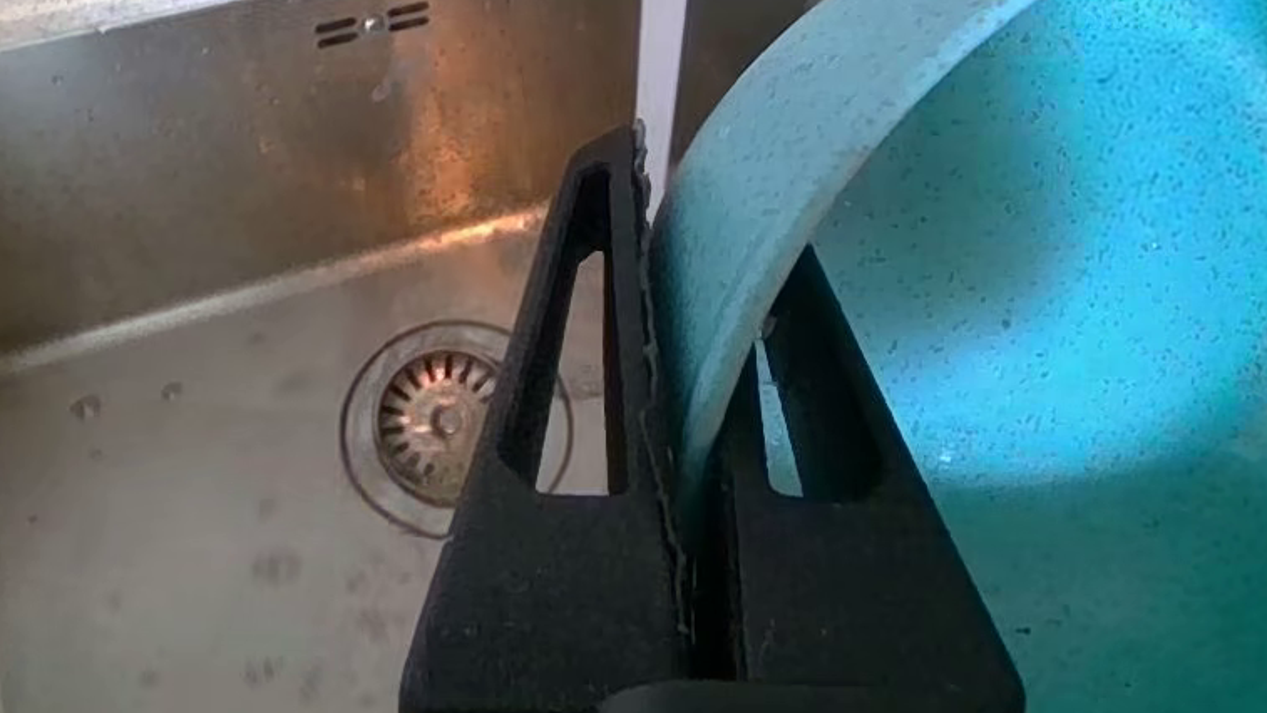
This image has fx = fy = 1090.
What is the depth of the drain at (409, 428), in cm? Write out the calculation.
Real size ≈ 10.4 cm
Edges: (380, 512), (447, 321)
Apparent size = √((447 − 380)² + (512 − 321)²) = 202 px
Depth = focal length × real size ÷ apparent size = 1090 × 10.4 ÷ 202 = 56.1 cm
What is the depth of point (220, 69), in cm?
44.8
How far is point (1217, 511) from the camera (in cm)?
18.2
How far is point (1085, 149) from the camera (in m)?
0.171
